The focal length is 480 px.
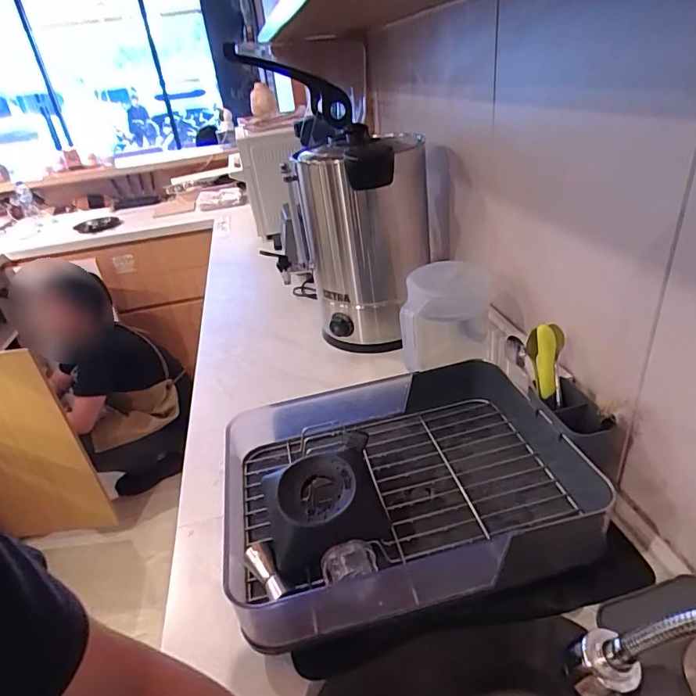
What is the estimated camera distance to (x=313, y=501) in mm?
562

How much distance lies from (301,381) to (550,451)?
0.510 m

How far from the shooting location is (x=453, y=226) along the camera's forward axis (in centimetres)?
103.4

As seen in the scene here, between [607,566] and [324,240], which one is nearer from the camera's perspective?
[607,566]

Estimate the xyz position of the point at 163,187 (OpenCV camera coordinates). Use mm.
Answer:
(-946, -825, 2468)

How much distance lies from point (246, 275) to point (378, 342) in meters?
0.703

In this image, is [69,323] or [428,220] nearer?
[428,220]

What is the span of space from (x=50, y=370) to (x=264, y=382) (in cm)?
141.7

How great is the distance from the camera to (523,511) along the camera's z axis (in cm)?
59.2

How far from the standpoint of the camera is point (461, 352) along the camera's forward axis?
38.60 inches

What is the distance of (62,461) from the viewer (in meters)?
1.537

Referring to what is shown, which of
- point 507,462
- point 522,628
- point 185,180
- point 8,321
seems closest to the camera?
point 522,628

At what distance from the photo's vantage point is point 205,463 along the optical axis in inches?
31.30

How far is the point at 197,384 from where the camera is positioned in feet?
3.300

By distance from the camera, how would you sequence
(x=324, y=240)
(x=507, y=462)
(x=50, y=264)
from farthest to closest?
(x=50, y=264)
(x=324, y=240)
(x=507, y=462)

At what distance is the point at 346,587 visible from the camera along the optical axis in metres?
0.510

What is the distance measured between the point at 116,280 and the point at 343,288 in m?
1.569

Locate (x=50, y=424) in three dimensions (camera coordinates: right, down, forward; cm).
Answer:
(-91.6, 23.5, 147.9)

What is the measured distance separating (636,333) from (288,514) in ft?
1.503

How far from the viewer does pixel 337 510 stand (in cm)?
54.5

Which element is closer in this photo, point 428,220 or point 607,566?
point 607,566

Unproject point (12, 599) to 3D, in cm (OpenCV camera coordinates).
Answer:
(-18.8, 14.1, 27.0)

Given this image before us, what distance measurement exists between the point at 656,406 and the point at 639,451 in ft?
0.258
